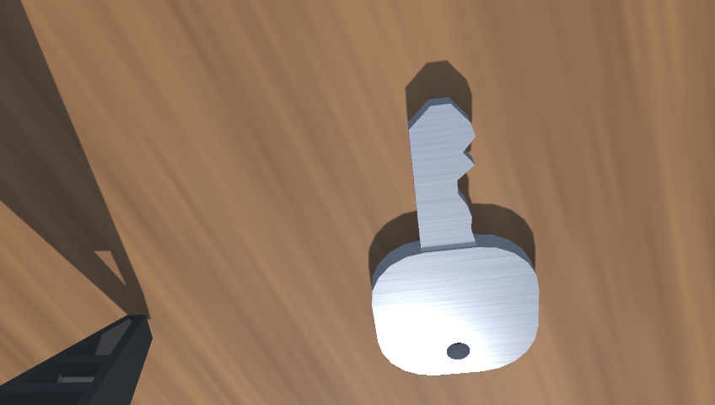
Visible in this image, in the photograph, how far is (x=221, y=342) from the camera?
101mm

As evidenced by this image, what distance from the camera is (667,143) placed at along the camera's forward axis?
0.08 m

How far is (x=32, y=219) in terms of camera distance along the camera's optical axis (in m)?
0.09

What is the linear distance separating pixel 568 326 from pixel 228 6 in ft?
0.24

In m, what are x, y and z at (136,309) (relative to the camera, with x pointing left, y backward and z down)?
(0.038, -0.097, 0.018)

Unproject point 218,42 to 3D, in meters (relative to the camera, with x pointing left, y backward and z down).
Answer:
(0.018, -0.073, -0.021)

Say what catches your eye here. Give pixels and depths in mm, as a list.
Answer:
- key [451, 267]: 87 mm

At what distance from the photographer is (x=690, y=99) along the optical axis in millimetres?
76

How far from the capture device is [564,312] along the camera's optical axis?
96 mm

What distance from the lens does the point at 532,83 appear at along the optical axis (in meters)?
0.07

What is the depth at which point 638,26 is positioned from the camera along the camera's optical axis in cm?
7.1

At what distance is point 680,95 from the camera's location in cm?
7.6
